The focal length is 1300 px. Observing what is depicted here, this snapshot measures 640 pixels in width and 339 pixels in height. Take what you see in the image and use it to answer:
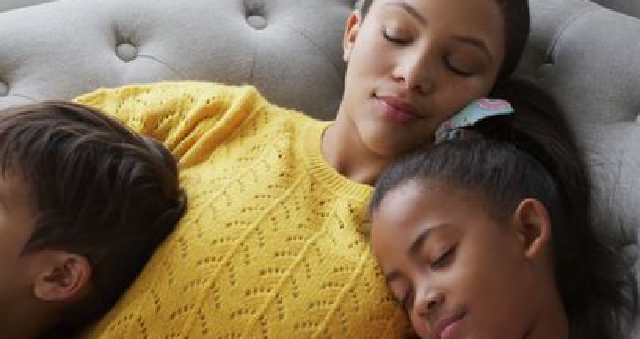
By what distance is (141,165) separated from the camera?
1424 mm

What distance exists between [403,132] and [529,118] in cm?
15

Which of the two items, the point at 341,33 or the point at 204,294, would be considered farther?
the point at 341,33

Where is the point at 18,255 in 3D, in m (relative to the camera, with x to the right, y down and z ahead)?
(-0.32, 0.09, 1.38)

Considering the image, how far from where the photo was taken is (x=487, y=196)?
1.37m

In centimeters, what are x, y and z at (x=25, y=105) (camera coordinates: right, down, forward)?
(-33, -7, 148)

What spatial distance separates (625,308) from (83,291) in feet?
1.93

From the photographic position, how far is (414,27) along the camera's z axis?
152 cm

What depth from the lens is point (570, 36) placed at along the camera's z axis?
5.38 feet

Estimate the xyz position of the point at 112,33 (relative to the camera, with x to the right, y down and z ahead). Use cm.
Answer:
(-28, -18, 174)

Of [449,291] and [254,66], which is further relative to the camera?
[254,66]

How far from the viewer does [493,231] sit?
1.35m

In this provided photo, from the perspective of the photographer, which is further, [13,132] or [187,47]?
[187,47]

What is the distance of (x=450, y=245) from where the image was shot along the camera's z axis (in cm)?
134

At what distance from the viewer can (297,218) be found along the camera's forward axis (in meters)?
1.47

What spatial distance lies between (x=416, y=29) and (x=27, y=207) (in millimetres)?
486

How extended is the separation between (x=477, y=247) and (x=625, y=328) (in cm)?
19

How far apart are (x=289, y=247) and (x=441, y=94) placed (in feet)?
0.84

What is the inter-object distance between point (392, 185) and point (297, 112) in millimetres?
322

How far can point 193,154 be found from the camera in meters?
1.57

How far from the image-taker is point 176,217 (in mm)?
1477
